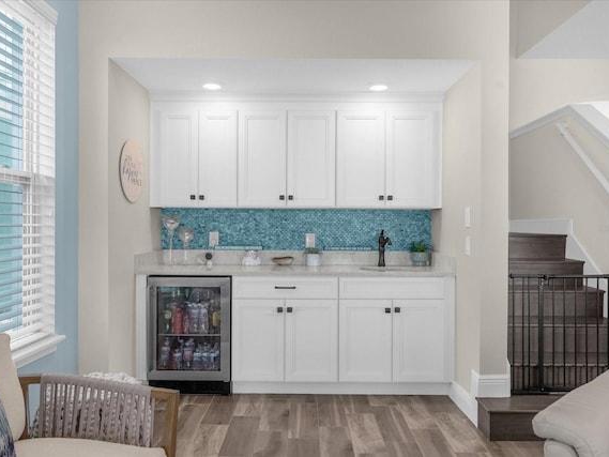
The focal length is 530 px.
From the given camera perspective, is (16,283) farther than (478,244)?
No

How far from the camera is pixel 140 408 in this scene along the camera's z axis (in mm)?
1918

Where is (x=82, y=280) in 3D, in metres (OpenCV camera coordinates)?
(-1.41, 0.33, 3.36)

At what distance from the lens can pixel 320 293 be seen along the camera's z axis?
388cm

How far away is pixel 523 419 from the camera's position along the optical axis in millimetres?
3143

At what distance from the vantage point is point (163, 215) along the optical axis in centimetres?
449

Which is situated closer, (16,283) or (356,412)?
(16,283)

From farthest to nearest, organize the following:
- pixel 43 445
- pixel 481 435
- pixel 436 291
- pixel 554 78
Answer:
pixel 554 78, pixel 436 291, pixel 481 435, pixel 43 445

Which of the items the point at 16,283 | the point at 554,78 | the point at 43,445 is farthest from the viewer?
the point at 554,78

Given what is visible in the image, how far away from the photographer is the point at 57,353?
10.1ft

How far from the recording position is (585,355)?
373cm

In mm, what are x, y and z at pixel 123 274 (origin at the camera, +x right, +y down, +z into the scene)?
(-1251, 318, 3647)

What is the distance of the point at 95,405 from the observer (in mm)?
1939

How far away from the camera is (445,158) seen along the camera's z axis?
4.11 m

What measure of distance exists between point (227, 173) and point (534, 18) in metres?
2.45

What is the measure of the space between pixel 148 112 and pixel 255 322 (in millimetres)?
1840

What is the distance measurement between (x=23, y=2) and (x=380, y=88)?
2422mm

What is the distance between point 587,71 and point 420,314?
3.12 m

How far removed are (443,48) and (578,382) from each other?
8.09ft

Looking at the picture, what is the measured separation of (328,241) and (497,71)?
1.88 m

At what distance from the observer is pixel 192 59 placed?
133 inches

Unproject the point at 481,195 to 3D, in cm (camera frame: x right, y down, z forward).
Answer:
(112, -21, 339)

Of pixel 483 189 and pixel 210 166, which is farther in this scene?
pixel 210 166
